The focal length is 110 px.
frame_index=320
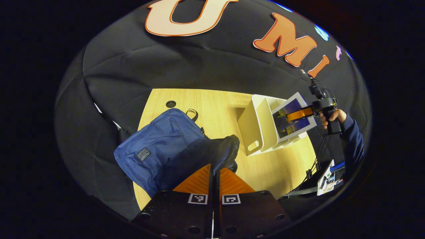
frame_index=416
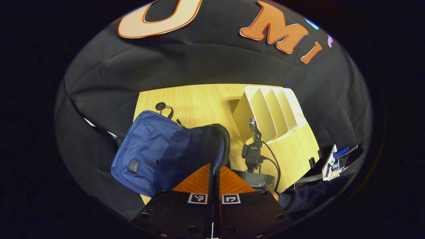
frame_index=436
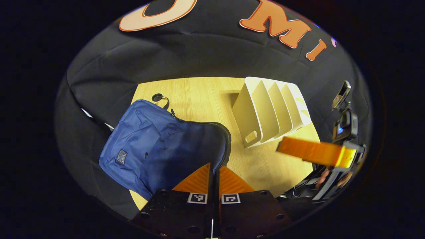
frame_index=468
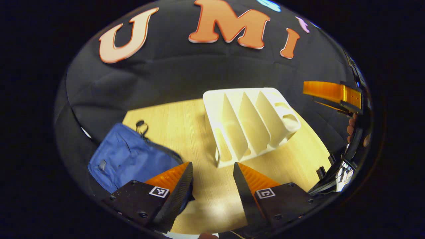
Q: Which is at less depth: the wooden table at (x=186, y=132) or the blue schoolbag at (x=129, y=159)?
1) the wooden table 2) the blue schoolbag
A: 2
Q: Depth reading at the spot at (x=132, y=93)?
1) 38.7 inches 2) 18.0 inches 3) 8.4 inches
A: 2
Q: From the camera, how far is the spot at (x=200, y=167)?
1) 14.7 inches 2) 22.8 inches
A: 1
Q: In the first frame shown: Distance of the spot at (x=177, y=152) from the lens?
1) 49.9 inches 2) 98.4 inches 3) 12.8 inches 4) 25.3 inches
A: 3
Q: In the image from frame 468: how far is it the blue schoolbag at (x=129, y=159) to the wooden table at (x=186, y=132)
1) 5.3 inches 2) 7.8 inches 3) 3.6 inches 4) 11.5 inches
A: 4
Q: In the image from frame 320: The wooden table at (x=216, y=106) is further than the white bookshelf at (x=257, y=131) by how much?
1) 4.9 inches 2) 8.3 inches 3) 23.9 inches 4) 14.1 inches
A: 2
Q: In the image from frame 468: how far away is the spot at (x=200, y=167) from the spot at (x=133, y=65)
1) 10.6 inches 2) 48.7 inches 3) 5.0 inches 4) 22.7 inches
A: 4
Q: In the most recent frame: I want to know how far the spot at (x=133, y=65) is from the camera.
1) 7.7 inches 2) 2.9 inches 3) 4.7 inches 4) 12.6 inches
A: 4
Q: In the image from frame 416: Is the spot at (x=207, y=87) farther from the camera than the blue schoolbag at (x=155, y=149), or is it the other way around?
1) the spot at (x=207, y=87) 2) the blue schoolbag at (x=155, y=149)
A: 1
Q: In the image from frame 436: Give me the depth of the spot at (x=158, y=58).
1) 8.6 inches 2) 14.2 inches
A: 2
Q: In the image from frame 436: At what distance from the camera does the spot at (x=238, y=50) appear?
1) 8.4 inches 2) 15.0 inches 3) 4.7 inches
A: 2
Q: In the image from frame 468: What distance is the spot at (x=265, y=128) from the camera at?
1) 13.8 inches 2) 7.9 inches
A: 1
